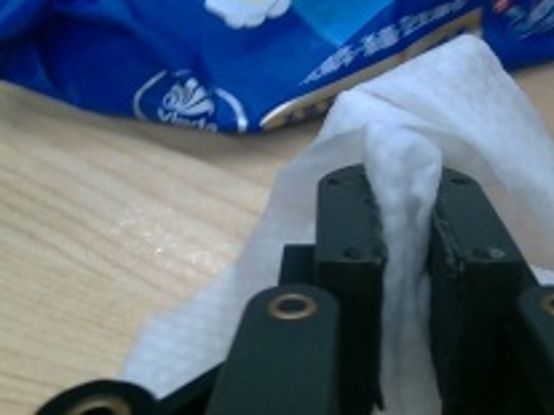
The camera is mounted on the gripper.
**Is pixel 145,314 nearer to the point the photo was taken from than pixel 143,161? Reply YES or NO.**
YES.

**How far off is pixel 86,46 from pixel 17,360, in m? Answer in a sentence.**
A straight line from pixel 17,360 to pixel 86,46 would be 0.077 metres long.

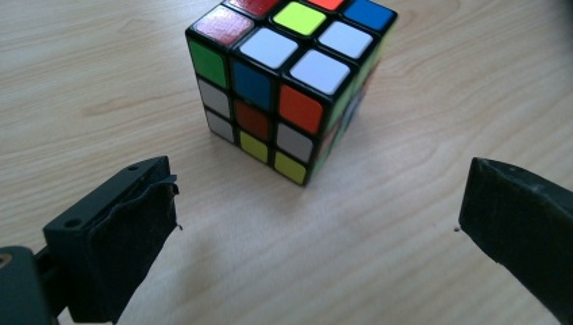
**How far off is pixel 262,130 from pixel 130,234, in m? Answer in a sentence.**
A straight line from pixel 130,234 to pixel 262,130 would be 0.063 metres long.

